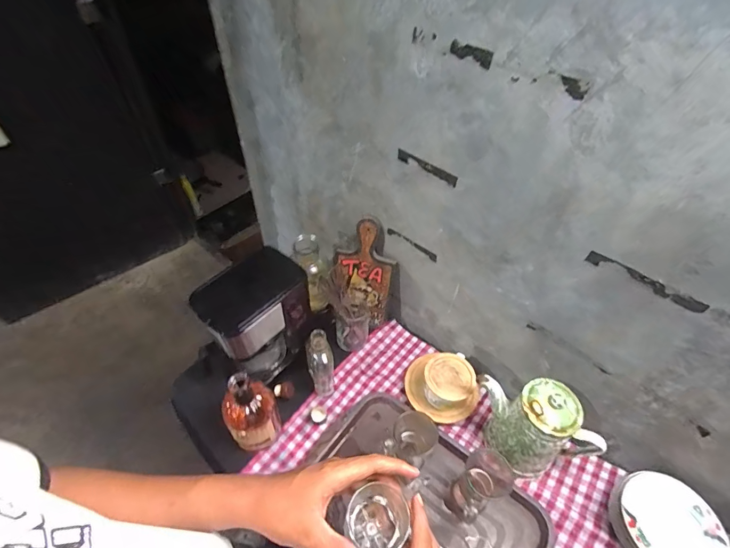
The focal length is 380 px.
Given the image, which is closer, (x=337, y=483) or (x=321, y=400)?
(x=337, y=483)

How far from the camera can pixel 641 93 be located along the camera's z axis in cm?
40.7

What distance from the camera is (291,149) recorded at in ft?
2.975

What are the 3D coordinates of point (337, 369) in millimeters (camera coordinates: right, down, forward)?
(-64, 221, 879)

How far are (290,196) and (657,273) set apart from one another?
828mm

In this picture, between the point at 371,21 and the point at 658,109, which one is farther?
the point at 371,21

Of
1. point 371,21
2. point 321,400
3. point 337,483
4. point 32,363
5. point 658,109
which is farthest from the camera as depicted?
point 32,363

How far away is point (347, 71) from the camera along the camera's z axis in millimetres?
662

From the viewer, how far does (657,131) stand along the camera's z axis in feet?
1.367

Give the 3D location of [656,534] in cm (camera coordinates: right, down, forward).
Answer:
(46.0, 41.2, 59.8)

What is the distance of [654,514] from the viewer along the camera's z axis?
61.8cm

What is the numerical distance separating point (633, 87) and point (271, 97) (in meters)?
0.694

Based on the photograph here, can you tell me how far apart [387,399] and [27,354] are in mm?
1813

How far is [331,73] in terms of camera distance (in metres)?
0.690

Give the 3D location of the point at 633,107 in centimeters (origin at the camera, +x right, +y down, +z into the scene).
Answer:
(29.7, -18.4, 41.9)

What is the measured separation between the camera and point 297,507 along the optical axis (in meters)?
0.329

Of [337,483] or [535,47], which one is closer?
[337,483]

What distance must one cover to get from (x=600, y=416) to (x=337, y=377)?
532 mm

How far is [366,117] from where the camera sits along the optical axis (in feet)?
2.279

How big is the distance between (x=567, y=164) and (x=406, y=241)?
1.170 feet

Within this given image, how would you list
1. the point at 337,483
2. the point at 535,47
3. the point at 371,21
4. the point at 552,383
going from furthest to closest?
the point at 552,383, the point at 371,21, the point at 535,47, the point at 337,483

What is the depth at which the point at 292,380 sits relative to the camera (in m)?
0.842

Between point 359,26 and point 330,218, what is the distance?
1.436 feet
